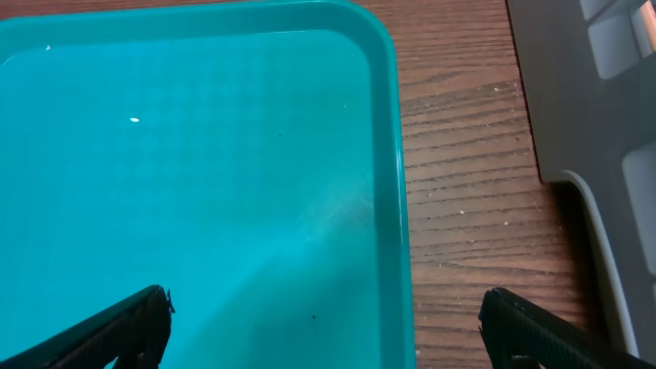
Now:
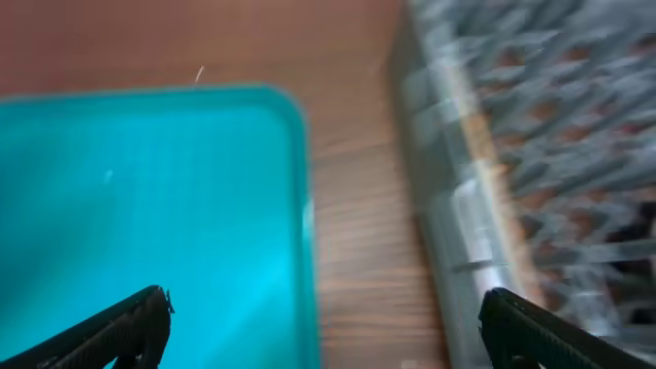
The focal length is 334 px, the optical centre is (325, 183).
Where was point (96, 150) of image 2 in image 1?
[115, 91]
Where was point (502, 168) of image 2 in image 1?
out of view
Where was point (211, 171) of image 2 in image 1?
[262, 119]
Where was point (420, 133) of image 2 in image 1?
[593, 57]
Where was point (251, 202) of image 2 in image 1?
[318, 162]
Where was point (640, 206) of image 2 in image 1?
out of view
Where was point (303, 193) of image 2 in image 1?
[393, 150]
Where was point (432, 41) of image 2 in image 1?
out of view
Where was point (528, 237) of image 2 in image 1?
out of view
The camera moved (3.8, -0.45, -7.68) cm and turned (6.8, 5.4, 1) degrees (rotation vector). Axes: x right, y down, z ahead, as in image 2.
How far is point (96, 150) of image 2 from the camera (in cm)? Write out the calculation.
Match in image 1: (115, 91)
Lens distortion: small
Without the rotation = (115, 91) rotated by (-6.8, -5.4, -1) degrees = (73, 132)
Disparity in x = 73 − 96 = -23 px
Pixels from centre = 73 − 325 = -252 px
Depth = (focal length × move right − pixels from centre × move ahead) / disparity = (334 × 3.8 − (-252) × (-7.68)) / (-23) = (1269.2 − 1935.36) / (-23) = -666.16 / (-23) = 29.0 cm
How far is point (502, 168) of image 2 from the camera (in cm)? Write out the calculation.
Match in image 1: out of view, so can't triangulate
Estimated depth ≈ 27.6 cm
